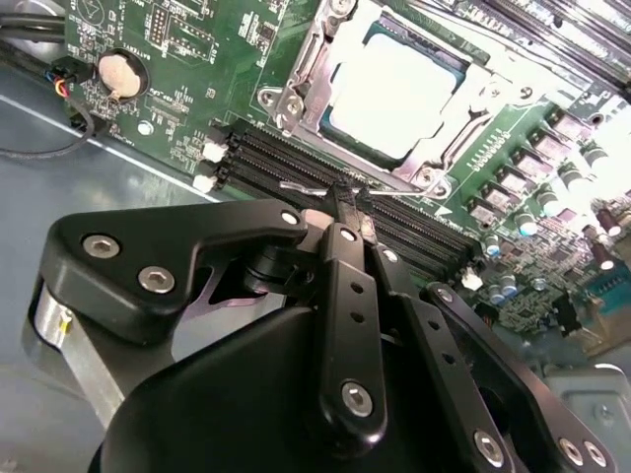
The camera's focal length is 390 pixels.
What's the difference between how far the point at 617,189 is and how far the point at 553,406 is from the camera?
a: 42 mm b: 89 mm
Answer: b
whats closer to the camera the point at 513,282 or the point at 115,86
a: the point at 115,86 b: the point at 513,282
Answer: a
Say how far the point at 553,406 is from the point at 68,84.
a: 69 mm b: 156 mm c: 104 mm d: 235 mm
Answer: d
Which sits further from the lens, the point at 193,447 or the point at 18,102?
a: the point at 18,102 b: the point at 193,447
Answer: a
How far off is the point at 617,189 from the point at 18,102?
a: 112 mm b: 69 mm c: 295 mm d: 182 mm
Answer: c
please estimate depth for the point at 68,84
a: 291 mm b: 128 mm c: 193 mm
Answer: c
